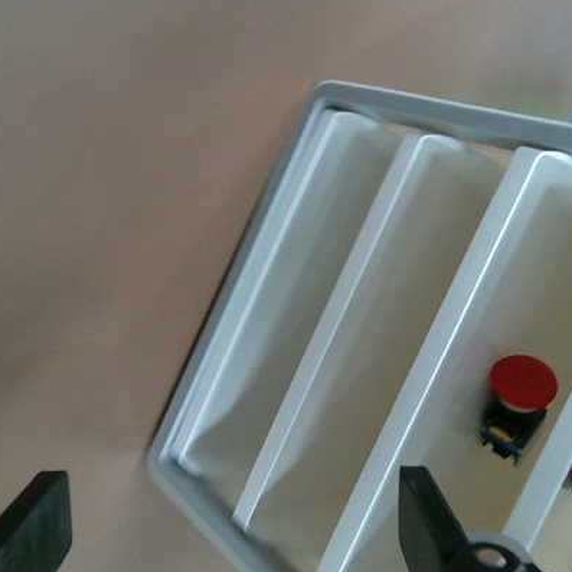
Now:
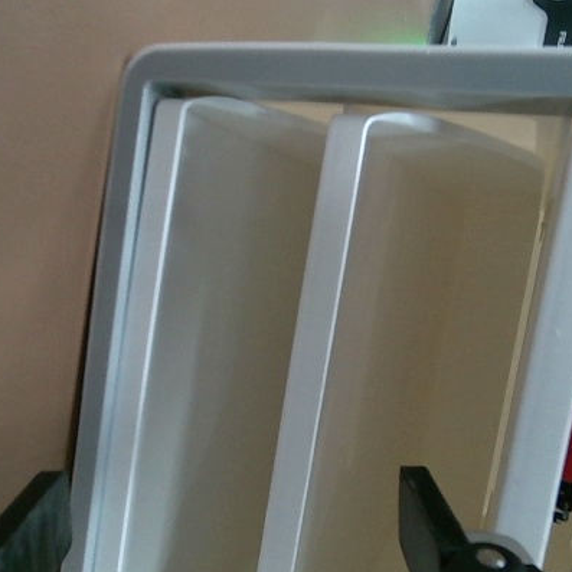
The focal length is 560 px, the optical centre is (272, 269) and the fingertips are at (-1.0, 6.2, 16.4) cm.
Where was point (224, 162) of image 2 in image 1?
[349, 154]
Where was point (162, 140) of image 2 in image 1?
[318, 131]
